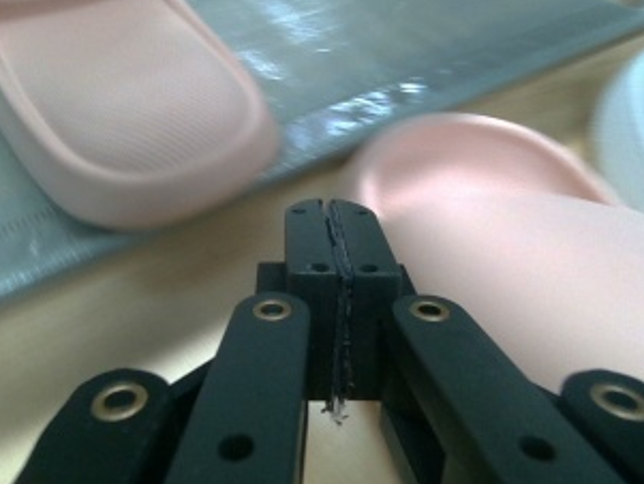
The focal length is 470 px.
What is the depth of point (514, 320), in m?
0.096
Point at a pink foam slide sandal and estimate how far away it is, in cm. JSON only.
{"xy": [123, 99], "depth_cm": 16.0}
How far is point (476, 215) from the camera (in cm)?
11.8
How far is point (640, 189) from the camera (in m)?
0.182
